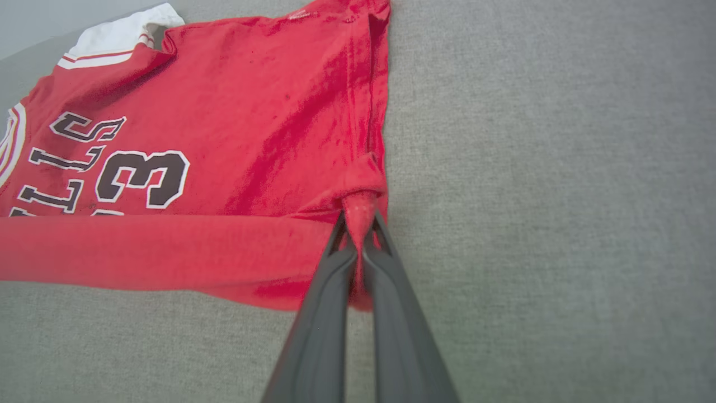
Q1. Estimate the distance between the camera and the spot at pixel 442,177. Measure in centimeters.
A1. Maybe 16.3cm.

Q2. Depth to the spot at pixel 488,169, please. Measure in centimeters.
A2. It's roughly 16.0cm from the lens.

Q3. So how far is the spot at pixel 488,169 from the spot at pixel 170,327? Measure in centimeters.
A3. 21.4cm or so.

